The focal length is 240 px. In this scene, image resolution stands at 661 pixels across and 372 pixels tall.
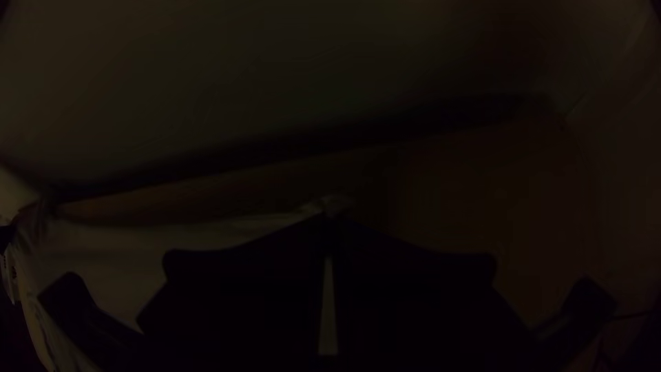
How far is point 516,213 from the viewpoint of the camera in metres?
0.14

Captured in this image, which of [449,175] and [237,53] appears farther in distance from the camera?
[449,175]

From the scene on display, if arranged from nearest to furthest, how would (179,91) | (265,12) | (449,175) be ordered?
(265,12), (179,91), (449,175)

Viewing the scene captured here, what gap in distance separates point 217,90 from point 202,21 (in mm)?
53

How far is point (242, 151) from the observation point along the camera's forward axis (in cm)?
19.4

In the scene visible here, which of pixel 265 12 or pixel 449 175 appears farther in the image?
pixel 449 175

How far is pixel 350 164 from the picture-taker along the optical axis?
164mm

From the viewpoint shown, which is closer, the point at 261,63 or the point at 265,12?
the point at 265,12

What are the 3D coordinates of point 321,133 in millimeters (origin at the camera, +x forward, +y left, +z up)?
(198, 7, 20)

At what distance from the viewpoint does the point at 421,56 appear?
0.15 m

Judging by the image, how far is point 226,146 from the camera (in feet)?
0.63

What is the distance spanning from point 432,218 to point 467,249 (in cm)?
3.6

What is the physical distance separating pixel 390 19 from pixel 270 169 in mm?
128

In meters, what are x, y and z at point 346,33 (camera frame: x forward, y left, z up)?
(0.127, -0.010, 0.074)

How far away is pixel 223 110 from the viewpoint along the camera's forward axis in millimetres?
159

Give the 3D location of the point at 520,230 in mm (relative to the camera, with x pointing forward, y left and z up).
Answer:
(135, -151, -58)

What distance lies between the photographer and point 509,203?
145 mm

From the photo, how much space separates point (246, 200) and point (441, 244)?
0.14 metres

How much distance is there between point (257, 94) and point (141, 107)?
9.3 cm

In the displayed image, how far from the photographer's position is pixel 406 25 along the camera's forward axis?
5.01 inches

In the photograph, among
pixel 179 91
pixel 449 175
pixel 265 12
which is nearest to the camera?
pixel 265 12

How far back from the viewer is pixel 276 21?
0.365 feet

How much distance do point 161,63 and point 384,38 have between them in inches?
5.56
